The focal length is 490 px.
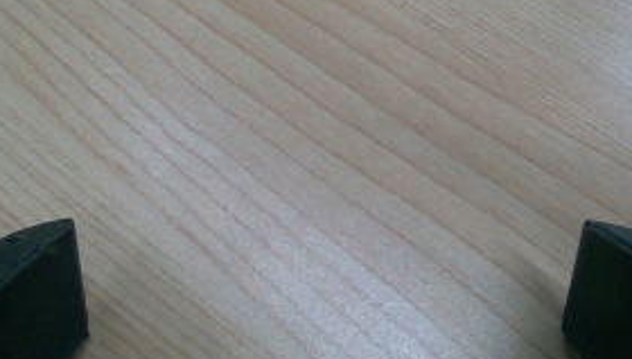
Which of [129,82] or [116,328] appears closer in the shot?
[116,328]

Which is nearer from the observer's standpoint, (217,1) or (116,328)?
(116,328)

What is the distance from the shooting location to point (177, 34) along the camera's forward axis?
13.0 centimetres

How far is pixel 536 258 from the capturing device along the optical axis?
104mm

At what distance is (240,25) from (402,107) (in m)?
0.049

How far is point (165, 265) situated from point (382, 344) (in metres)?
0.046

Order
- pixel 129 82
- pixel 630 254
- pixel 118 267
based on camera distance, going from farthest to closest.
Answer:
pixel 129 82 > pixel 118 267 > pixel 630 254

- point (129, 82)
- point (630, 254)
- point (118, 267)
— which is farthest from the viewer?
point (129, 82)

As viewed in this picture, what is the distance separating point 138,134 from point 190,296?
0.138ft

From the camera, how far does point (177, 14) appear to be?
0.437ft

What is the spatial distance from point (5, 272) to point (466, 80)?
0.109 m

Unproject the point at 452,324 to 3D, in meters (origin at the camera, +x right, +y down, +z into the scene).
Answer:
(0.026, 0.028, 0.095)

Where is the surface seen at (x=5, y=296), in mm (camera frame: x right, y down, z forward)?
(-40, 15, 59)

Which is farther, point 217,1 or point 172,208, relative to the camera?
point 217,1

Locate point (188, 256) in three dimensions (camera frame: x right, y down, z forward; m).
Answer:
(-0.026, 0.016, 0.099)

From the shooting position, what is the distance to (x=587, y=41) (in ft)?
0.447

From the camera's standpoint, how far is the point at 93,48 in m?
0.126

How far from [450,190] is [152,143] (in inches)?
2.69

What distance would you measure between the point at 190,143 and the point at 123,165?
1.6 cm

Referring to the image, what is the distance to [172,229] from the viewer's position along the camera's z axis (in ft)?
0.333

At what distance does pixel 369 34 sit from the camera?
133 millimetres

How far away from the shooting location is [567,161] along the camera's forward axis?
11.6 centimetres

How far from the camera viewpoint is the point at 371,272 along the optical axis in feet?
0.327
